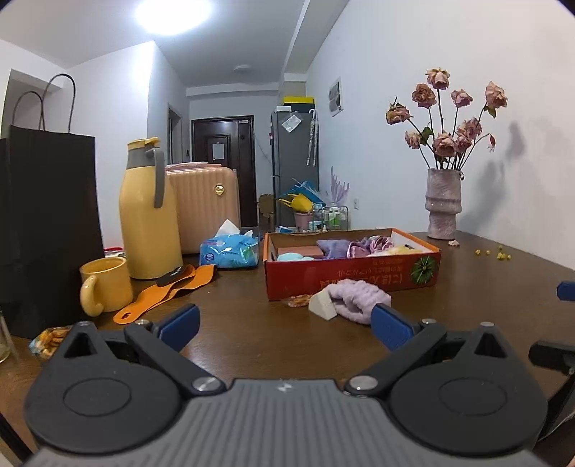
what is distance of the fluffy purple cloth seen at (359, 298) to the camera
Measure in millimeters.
approx. 342 mm
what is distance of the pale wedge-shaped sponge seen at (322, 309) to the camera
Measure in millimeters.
approx. 374 mm
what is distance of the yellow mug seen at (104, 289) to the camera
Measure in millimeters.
approx. 366 mm
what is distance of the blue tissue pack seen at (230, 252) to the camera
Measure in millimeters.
approx. 584 mm
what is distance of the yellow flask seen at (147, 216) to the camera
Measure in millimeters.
approx. 502 mm
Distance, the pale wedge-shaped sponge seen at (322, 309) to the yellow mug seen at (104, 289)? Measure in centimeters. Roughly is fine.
approx. 35 cm
